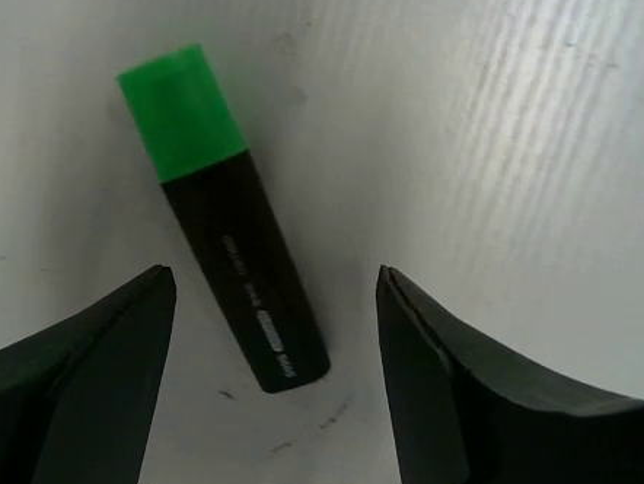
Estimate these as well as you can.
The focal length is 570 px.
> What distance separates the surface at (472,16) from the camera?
6.0 in
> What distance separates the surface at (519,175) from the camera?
6.4 in
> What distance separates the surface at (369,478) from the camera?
7.8 in
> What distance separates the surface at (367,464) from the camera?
7.7 in
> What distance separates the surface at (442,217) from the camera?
6.6 in
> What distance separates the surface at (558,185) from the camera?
6.4 in
